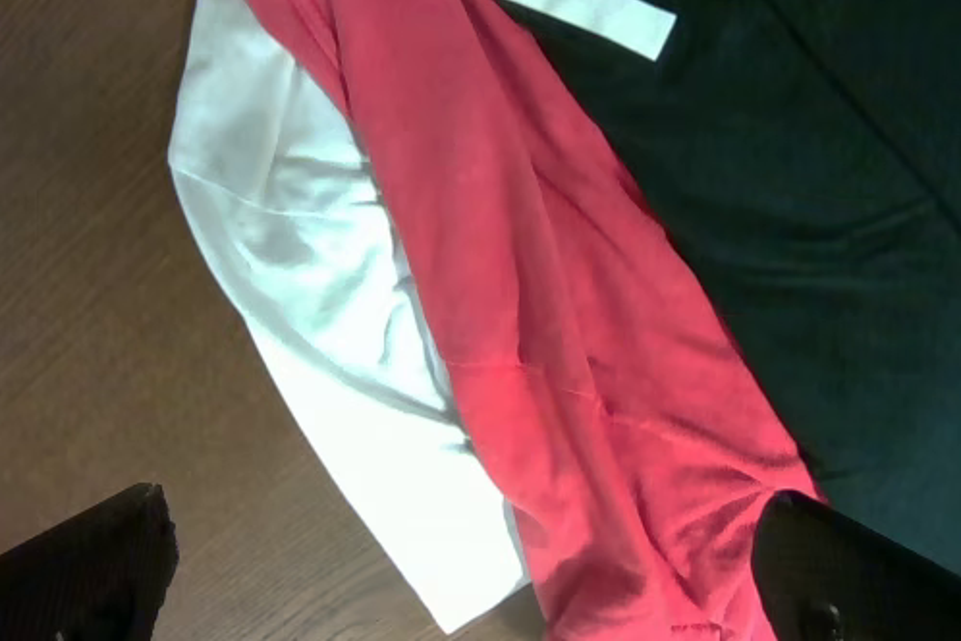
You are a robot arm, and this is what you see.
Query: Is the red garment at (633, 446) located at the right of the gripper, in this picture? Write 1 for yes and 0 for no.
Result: 1
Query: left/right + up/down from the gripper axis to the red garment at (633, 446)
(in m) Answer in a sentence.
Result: Aligning the claw with the red garment at (633, 446) in the gripper's own frame takes 0.061 metres right and 0.074 metres down.
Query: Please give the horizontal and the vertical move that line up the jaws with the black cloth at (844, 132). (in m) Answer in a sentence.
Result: Getting the TCP in line with the black cloth at (844, 132) takes 0.121 metres right and 0.035 metres up.
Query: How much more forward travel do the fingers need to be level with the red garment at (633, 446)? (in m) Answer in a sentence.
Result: The forward distance from the fingertips along the gripper's pointing direction to the red garment at (633, 446) is 0.111 metres.
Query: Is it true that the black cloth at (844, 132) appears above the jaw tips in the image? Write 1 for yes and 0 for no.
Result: 1.
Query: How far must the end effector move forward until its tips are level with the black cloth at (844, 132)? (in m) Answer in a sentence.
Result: In the pointing direction, the distance still to close between the jaws and the black cloth at (844, 132) is 0.130 metres.
